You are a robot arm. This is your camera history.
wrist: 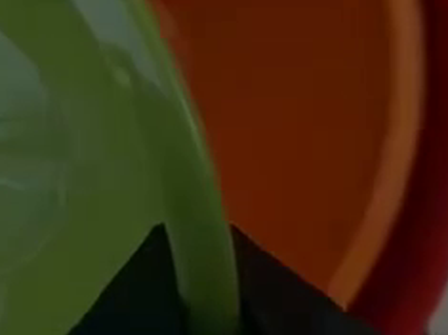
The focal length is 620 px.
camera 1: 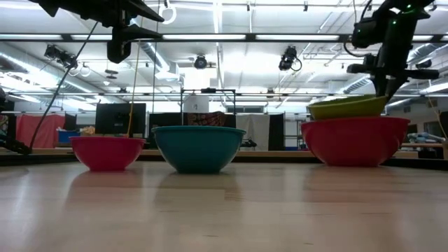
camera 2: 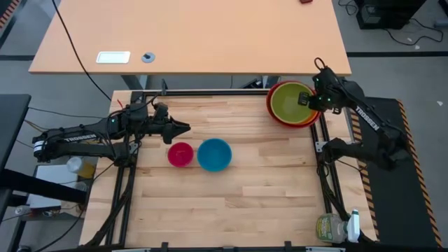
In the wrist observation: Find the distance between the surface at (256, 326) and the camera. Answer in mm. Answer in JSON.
{"result_mm": 72}
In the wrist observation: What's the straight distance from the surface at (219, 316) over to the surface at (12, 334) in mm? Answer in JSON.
{"result_mm": 64}
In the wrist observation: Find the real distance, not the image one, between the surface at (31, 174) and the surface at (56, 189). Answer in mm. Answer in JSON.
{"result_mm": 6}
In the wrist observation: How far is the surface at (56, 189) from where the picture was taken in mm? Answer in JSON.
{"result_mm": 118}
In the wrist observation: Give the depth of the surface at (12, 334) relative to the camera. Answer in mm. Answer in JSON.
{"result_mm": 124}
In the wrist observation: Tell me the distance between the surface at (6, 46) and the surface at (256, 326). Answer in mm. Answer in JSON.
{"result_mm": 73}
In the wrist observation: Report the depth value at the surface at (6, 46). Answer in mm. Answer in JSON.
{"result_mm": 113}
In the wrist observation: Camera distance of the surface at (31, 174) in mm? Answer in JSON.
{"result_mm": 119}
